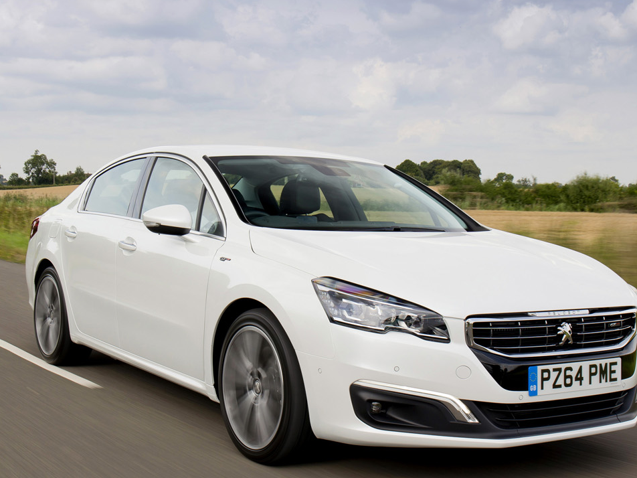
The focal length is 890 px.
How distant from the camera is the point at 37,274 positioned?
7197 mm

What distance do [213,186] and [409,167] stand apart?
1383 centimetres

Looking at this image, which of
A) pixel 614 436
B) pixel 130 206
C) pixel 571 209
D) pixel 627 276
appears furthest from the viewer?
pixel 571 209

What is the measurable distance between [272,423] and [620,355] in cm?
169

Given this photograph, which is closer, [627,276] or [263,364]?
[263,364]

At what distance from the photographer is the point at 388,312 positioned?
388 cm

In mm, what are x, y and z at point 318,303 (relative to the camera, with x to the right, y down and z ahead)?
(2, 292, 4003)

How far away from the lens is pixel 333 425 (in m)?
3.95

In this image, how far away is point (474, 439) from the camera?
381 centimetres

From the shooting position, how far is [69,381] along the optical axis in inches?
244

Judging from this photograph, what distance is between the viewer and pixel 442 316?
381 cm

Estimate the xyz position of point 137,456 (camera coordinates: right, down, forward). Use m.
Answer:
(-0.91, 1.09, 4.42)

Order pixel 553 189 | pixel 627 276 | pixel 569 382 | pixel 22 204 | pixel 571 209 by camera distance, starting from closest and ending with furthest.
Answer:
1. pixel 569 382
2. pixel 627 276
3. pixel 571 209
4. pixel 553 189
5. pixel 22 204

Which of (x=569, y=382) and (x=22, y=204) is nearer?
(x=569, y=382)

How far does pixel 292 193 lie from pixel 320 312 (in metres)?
1.47

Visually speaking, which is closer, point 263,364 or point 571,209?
point 263,364

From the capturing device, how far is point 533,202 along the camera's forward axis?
21.4m

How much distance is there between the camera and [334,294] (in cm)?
399

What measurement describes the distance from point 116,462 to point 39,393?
1705mm

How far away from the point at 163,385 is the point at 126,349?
0.62 m

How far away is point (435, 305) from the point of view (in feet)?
12.6

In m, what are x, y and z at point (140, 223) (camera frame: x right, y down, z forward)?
(-1.14, -0.10, 5.67)

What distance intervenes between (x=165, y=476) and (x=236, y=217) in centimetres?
147
